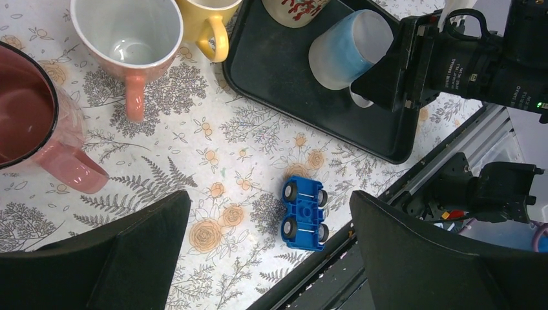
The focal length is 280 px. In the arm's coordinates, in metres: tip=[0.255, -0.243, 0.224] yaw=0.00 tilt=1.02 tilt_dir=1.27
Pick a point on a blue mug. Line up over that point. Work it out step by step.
Blue mug: at (351, 46)
Going straight down, the gripper lands at: (196, 185)
Error right in the picture: about 0.168 m
Error up in the picture: about 0.173 m
Picture right, in the arm's axes = (cos(yaw), sin(yaw)) = (cos(0.00), sin(0.00)) = (1.000, 0.000)
Picture up, in the arm's axes = (-sin(yaw), cos(yaw)) = (0.000, 1.000)
Move = error right * picture right + error up * picture up = 0.168 * (1.000, 0.000) + 0.173 * (0.000, 1.000) = (0.168, 0.173) m
Target = tip + move = (0.255, -0.243) + (0.168, 0.173) = (0.423, -0.070) m
Length of the move = sqrt(0.168^2 + 0.173^2) = 0.241 m
Lined up before moving (within 0.02 m)? 0.241 >= 0.02, so no
